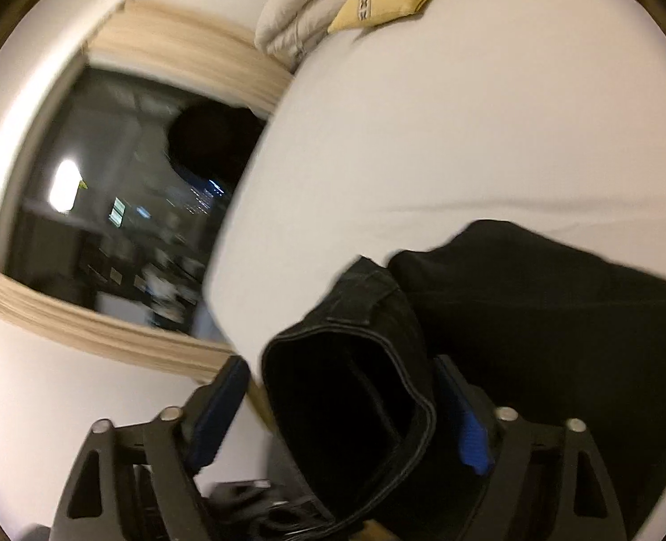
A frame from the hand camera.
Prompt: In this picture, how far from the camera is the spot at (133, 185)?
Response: approx. 204.6 cm

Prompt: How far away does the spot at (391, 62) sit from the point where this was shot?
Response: approx. 47.8 cm

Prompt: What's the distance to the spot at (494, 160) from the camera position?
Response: approx. 23.5 cm

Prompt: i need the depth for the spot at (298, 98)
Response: approx. 102.5 cm

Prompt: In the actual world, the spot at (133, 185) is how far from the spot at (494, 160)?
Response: approx. 286.1 cm

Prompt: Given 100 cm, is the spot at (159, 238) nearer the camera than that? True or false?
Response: false

